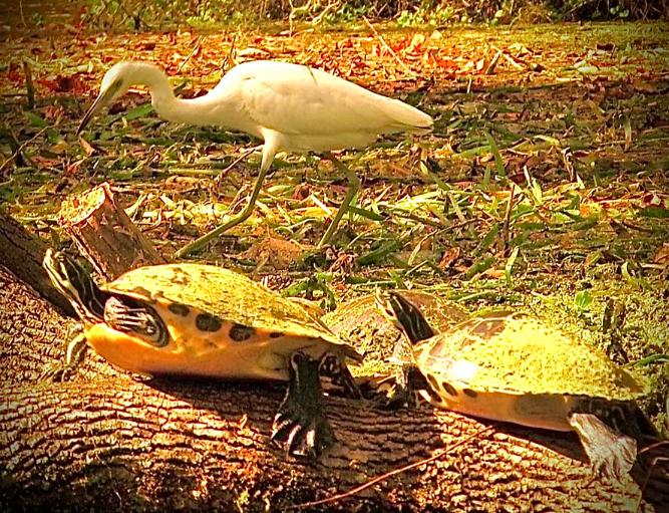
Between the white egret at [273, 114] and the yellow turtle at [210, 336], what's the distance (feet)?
3 ft.
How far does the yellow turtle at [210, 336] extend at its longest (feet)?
1 ft.
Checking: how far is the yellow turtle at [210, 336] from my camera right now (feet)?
6 ft.
